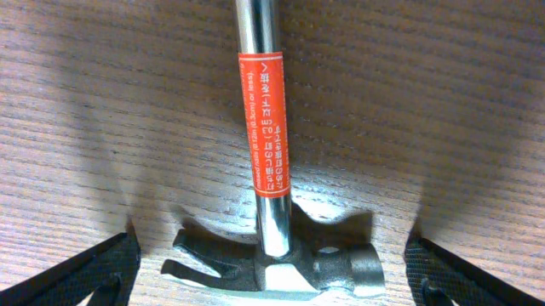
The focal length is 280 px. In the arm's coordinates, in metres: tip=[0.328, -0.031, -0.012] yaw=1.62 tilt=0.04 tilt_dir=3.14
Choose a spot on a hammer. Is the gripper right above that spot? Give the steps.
Hammer: pixel (278, 270)
Spot straight below the gripper: (271, 250)
Offset right in the picture ≈ 0.002 m
Offset up in the picture ≈ 0.006 m (as if seen from straight overhead; perspective puts the point's pixel below the landing spot)
Picture right, in the arm's axes = (cos(yaw), sin(yaw)) = (cos(1.62), sin(1.62)) = (-0.049, 0.999)
Picture up, in the arm's axes = (-sin(yaw), cos(yaw)) = (-0.999, -0.049)
Move = offset right · picture right + offset up · picture up = 0.002 · (-0.049, 0.999) + 0.006 · (-0.999, -0.049) = (-0.006, 0.002) m
Goal = tip + move = (0.328, -0.031) + (-0.006, 0.002) = (0.322, -0.029) m
Distance to move = √((-0.006)² + 0.002²) = 0.006 m
Lined up (within 0.02 m)? 0.006 < 0.02, so yes
